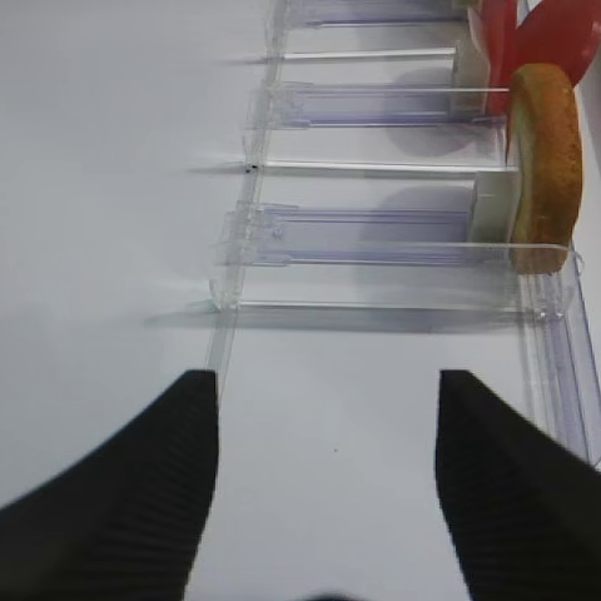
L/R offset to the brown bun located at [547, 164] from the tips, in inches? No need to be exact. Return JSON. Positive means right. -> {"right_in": 4}
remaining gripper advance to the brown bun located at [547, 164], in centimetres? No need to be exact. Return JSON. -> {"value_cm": 15}
